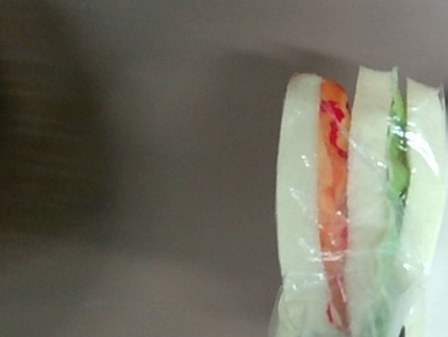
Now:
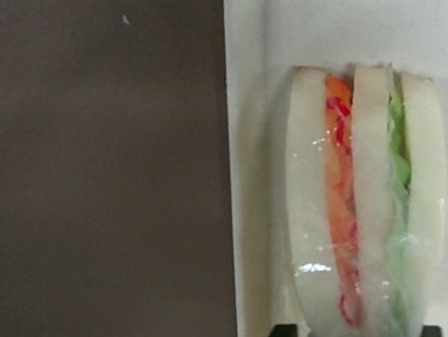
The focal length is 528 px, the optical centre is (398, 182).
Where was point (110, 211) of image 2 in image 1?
hidden
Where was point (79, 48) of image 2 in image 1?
hidden
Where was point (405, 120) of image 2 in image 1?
moved
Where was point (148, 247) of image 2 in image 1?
hidden
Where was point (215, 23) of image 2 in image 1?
hidden
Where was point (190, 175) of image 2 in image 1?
hidden
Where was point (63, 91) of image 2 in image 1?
hidden
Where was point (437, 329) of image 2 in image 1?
on the gripper
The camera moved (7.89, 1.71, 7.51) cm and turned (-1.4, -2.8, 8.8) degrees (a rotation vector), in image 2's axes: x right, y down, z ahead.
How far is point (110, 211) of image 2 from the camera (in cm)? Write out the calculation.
Same point in image 1: hidden, so can't triangulate
Estimated depth: about 20.1 cm
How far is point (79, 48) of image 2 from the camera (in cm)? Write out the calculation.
Same point in image 1: hidden, so can't triangulate
Estimated depth: about 17.9 cm
